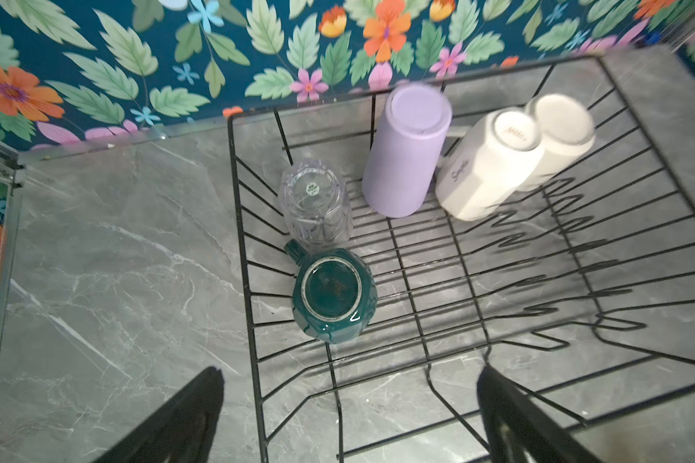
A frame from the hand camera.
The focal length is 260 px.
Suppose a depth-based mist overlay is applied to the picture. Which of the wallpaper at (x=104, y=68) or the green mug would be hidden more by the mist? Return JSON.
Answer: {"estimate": "the wallpaper"}
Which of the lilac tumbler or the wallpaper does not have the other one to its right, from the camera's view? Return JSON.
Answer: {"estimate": "the lilac tumbler"}
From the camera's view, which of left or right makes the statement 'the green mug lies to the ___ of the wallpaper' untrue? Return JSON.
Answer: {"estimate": "left"}
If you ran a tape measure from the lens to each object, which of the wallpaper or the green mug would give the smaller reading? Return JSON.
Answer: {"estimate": "the green mug"}
